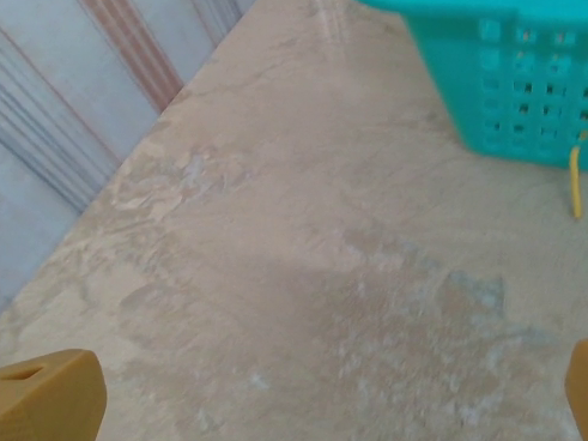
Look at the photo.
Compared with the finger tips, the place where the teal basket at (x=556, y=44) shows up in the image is higher.
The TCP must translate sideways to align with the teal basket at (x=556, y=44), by 7 centimeters right.
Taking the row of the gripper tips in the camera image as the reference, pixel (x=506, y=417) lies below it.
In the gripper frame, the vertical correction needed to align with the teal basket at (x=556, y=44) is 5 centimeters up.
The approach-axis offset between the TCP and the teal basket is 7 centimeters.
